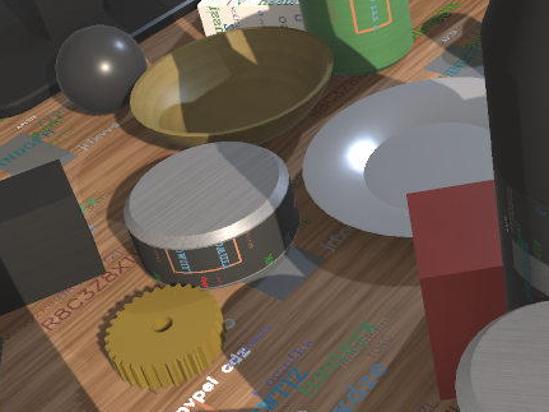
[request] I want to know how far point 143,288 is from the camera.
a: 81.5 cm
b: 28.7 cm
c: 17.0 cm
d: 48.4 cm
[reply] d
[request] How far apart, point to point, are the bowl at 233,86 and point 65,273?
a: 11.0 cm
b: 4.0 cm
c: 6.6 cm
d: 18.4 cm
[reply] d
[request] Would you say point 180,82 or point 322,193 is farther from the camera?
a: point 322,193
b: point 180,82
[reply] b
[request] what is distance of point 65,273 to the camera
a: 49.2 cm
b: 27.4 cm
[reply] a
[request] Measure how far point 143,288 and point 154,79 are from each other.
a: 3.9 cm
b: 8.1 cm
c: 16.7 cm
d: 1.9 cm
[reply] c
